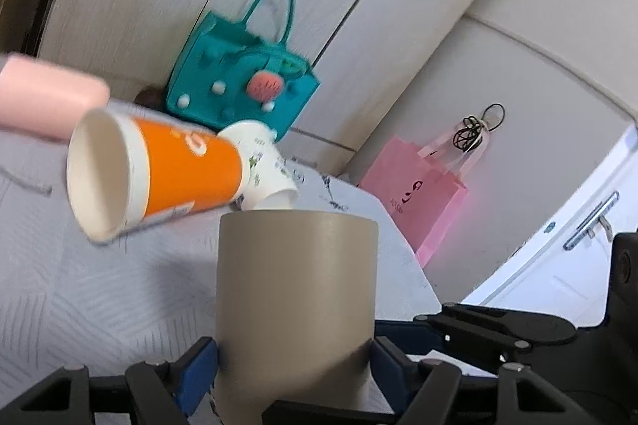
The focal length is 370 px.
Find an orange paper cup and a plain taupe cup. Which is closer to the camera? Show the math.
Orange paper cup: at (151, 176), depth ≈ 21.6 cm
Plain taupe cup: at (294, 292), depth ≈ 13.6 cm
Comparison: 13.6 < 21.6
Closer to the camera: plain taupe cup
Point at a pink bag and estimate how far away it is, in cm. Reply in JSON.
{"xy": [426, 193], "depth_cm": 94.8}
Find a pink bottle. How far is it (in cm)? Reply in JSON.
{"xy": [46, 97], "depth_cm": 23.7}
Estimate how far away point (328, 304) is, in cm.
13.8
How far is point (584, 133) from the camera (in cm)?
64.3
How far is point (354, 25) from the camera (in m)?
0.894
